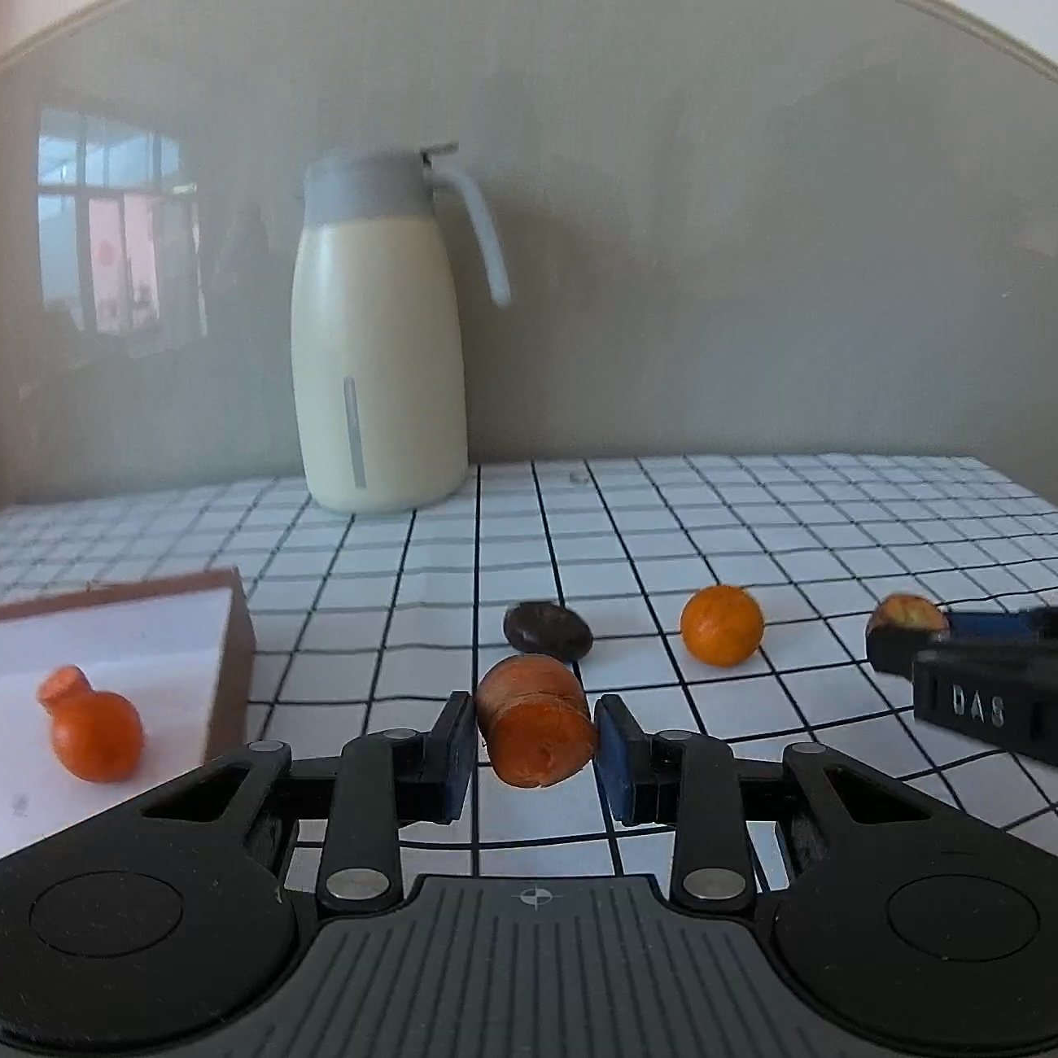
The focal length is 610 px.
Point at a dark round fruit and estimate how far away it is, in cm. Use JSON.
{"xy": [548, 631], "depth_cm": 27.3}
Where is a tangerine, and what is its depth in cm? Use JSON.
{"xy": [723, 625], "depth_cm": 26.4}
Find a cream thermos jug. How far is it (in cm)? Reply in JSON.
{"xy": [381, 343], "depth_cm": 38.6}
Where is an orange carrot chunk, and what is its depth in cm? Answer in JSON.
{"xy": [538, 723], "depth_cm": 13.2}
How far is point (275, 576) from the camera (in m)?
0.363
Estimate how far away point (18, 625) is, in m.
0.240
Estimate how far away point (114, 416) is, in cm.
49.5
